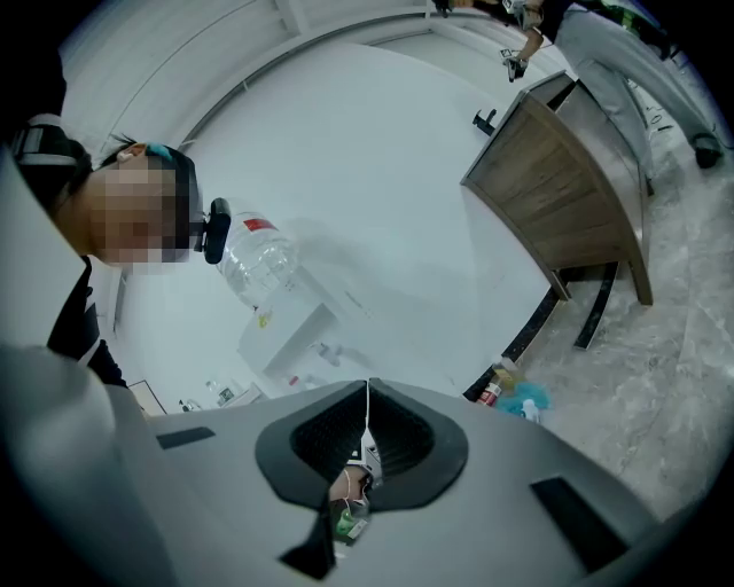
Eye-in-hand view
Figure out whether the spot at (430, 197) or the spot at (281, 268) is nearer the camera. spot at (281, 268)
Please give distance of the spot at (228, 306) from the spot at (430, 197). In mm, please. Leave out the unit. 1065
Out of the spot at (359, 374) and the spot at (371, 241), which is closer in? spot at (359, 374)
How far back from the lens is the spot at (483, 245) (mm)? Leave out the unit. 616
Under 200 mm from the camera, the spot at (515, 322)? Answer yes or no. no
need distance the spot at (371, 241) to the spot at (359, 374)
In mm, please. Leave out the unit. 497
